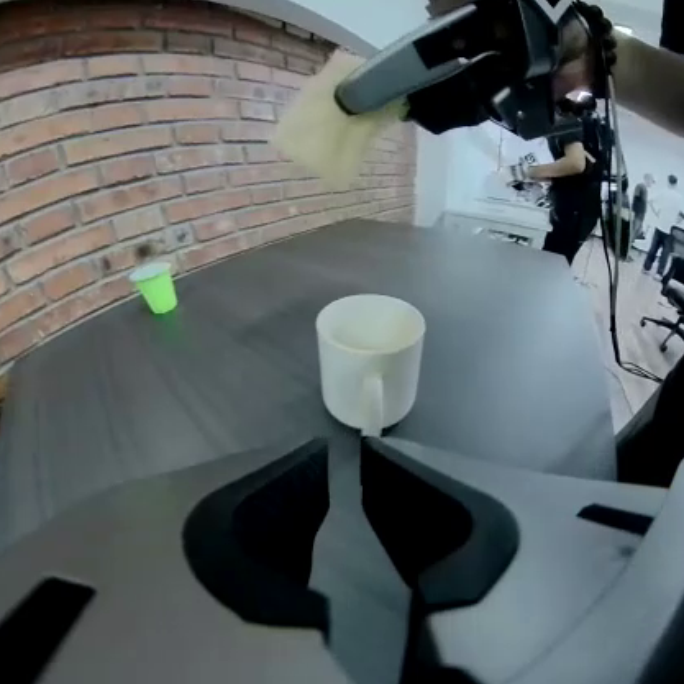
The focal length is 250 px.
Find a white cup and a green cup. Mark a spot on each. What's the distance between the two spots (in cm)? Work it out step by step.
White cup: at (369, 337), depth ~ 25.1 cm
Green cup: at (155, 282), depth ~ 39.2 cm
Gap in the image plane ~ 39.5 cm
Depth gap = 39.2 - 25.1 = 14.1 cm
Straight-line distance = sqrt(gap in the image plane**2 + depth gap**2) = sqrt(39.5**2 + 14.1**2) = 41.9 cm
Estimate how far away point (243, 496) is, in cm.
6.1
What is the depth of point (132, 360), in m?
0.307
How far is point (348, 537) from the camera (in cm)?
14.2
